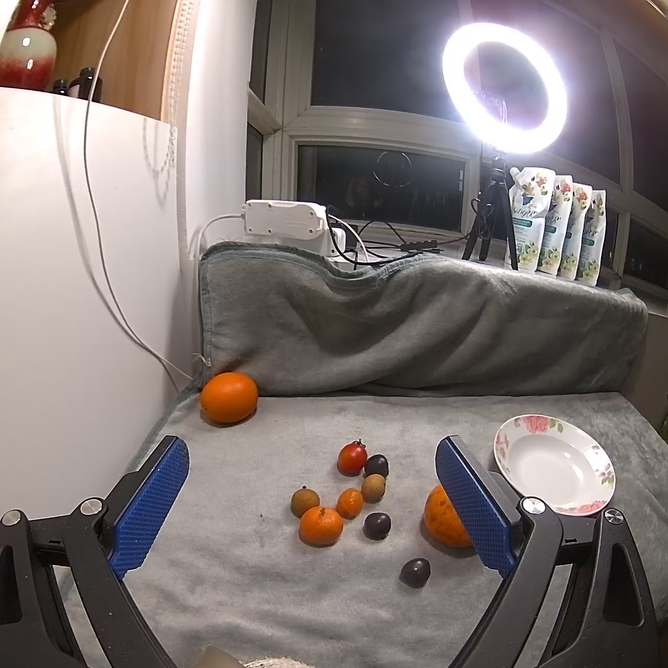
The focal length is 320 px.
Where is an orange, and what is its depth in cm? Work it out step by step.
Location: (229, 396)
Endpoints: (200, 398), (257, 398)
Size in pixels = 257 - 200 = 57 px
Actual size ~ 7.3 cm
Depth = focal length * actual size / size in pixels = 320 * 7.3 / 57 = 41.0 cm
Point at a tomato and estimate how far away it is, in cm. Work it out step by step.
Location: (351, 455)
Endpoints: (344, 474), (360, 441)
Size in pixels = sqrt((360 - 344)**2 + (474 - 441)**2) = 37 px
Actual size ~ 3.9 cm
Depth = focal length * actual size / size in pixels = 320 * 3.9 / 37 = 33.7 cm
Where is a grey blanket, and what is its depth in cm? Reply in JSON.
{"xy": [436, 325], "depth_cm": 41.9}
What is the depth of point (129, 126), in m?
0.25
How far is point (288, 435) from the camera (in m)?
0.38
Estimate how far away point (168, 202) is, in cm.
37.3
